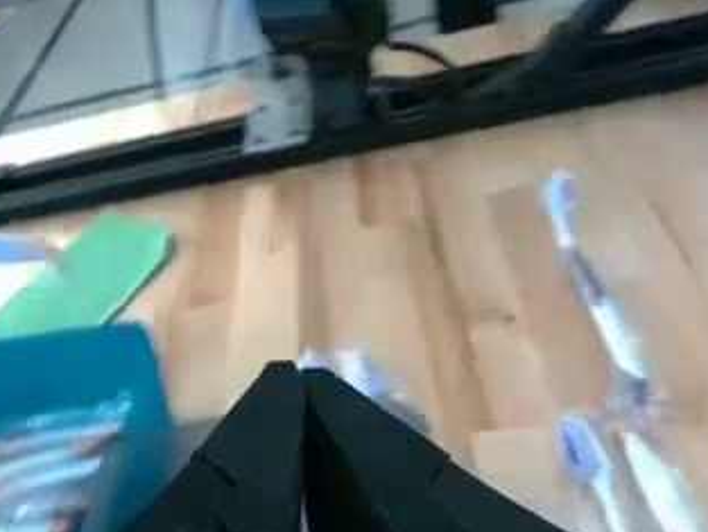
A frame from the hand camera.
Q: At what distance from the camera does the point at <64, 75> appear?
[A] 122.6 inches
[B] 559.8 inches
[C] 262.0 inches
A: A
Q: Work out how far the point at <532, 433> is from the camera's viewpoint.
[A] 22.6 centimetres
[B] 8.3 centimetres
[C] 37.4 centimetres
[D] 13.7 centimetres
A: C
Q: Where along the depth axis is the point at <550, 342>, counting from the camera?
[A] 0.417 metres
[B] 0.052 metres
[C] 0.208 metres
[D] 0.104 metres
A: A
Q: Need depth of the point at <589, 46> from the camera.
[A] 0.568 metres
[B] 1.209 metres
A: A
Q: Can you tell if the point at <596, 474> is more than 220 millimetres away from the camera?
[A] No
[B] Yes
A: B
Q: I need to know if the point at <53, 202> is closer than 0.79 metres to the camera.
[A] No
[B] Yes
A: B
